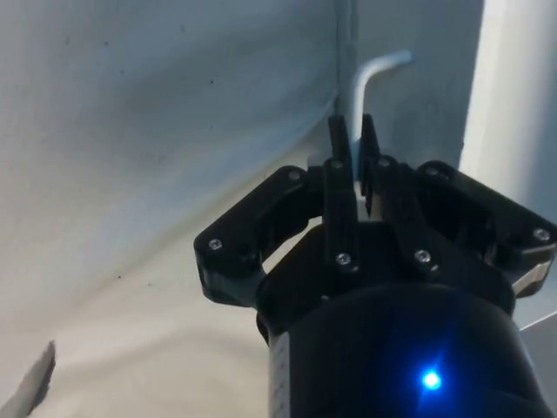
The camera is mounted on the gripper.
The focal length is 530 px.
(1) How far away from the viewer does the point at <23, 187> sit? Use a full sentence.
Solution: The picture puts the point at <23, 187> at a depth of 0.450 m.
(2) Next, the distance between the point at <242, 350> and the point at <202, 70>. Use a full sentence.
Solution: distance from the point at <242, 350> to the point at <202, 70> is roughly 0.358 m
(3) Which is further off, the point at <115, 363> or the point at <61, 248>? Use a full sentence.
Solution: Comparing the point at <61, 248> and the point at <115, 363>, the more distant object is the point at <115, 363>.
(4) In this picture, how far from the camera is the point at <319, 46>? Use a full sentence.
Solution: The camera sees the point at <319, 46> at a depth of 0.532 m.
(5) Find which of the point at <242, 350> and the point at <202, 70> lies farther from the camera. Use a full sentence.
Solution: From the camera's viewpoint, the farther of the point at <242, 350> and the point at <202, 70> is the point at <242, 350>.
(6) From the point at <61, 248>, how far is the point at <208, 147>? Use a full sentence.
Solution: A string stretched from the point at <61, 248> to the point at <208, 147> would measure 0.166 m.
